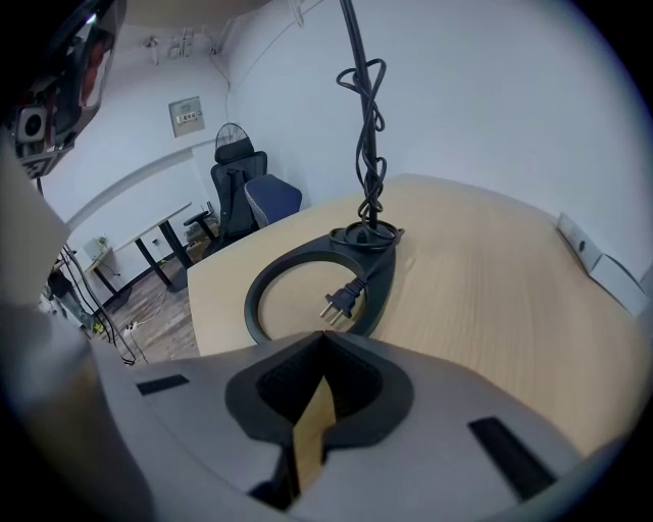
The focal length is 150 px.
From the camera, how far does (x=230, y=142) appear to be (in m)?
1.299

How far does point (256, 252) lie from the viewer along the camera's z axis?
249mm

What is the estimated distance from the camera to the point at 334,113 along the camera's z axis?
0.806 m

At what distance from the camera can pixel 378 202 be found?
7.63 inches

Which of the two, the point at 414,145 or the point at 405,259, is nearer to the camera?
the point at 405,259

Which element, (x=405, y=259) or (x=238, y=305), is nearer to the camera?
(x=238, y=305)

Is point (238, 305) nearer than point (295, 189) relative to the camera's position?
Yes

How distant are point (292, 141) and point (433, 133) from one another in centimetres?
115.1

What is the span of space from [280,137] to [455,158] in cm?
148.3

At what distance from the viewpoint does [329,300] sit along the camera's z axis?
0.140 m

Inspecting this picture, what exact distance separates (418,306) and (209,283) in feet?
0.900

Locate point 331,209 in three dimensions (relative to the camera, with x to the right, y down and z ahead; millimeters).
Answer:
(8, -116, 365)

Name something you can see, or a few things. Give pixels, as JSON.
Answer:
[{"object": "table", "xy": [491, 296]}]

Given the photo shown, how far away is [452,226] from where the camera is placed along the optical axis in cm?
24.7

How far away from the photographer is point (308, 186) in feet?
4.489

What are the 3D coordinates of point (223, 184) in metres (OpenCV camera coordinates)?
(-0.773, -0.547, 0.961)

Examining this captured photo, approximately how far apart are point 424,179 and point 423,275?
644 millimetres

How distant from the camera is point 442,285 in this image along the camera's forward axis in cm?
14.9
